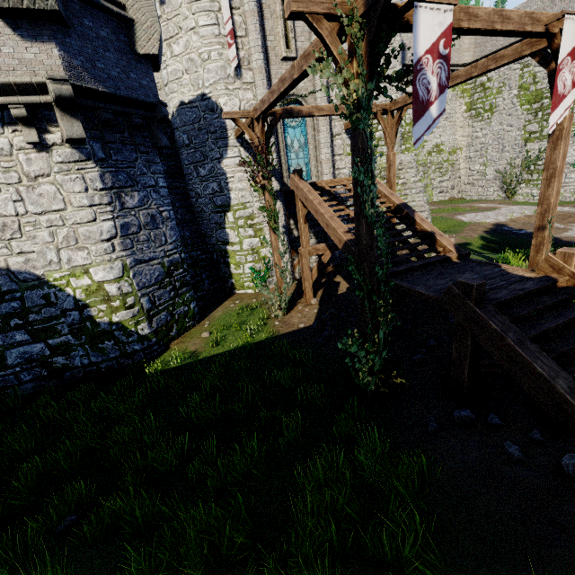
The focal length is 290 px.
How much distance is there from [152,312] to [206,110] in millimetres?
9359

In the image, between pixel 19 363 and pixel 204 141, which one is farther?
pixel 204 141

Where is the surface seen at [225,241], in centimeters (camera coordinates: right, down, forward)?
(-323, -243, 1511)

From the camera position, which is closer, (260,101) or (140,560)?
(140,560)

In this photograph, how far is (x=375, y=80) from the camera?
486 centimetres

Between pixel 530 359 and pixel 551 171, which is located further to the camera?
pixel 551 171

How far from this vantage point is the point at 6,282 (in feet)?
27.5

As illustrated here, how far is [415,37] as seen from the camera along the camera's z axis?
4.62m

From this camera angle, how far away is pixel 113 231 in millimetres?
9156

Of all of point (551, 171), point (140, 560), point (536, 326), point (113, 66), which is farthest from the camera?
point (113, 66)

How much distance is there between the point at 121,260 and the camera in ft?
31.0

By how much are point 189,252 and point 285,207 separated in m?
5.44

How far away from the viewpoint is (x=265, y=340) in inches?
417

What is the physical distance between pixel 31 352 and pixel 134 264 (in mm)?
4098

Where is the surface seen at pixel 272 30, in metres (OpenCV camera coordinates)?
(-0.65, -11.23, 12.59)

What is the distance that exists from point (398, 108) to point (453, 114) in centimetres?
2630

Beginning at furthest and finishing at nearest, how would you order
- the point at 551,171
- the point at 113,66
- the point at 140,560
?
the point at 113,66, the point at 551,171, the point at 140,560

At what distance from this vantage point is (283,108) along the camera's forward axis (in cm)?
1023

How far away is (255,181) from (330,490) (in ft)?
30.9

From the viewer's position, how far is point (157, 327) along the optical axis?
423 inches

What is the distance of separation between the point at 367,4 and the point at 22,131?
346 inches

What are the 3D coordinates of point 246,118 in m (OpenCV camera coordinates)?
(-1.44, -5.98, 10.16)

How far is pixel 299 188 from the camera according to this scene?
1126 centimetres
